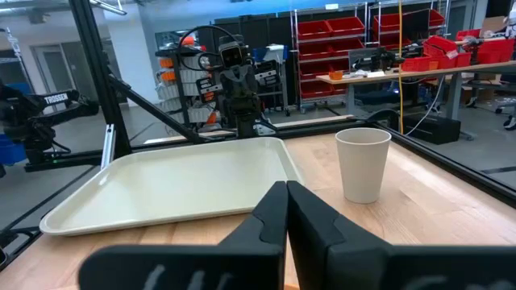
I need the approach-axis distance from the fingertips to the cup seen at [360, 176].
About 25.4 centimeters along the axis.
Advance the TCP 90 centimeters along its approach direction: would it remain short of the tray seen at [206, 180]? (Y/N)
N.
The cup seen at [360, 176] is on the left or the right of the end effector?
That's right.
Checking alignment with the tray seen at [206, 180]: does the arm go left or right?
From what I can see, left.
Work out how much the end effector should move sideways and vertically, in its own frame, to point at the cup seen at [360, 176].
It's 13.9 centimeters right and 12.5 centimeters down in the gripper's frame.
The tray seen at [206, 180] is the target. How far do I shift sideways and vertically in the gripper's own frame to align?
Move 12.3 centimeters left and 20.1 centimeters down.
